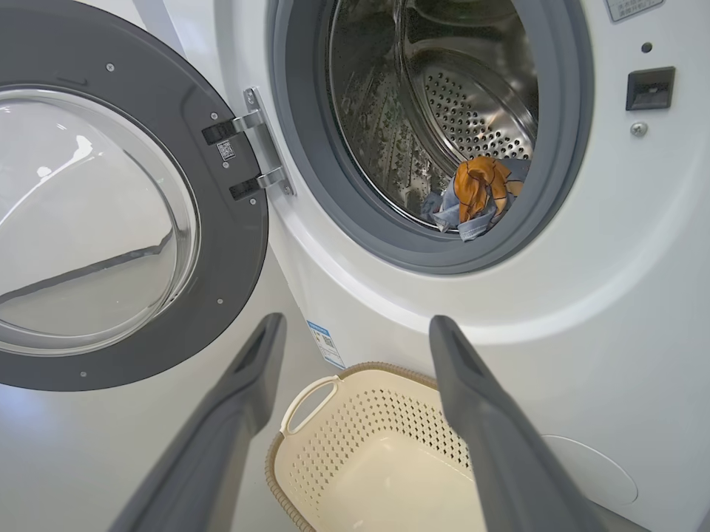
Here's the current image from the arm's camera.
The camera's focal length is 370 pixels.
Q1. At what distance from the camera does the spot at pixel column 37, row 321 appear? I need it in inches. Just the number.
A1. 16.1

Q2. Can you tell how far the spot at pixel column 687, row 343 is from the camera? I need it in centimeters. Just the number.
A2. 23.8

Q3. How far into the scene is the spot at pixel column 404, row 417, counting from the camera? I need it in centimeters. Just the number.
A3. 53.9

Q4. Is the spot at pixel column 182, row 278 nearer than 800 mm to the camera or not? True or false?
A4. True

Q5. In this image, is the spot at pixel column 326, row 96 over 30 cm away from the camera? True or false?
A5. True

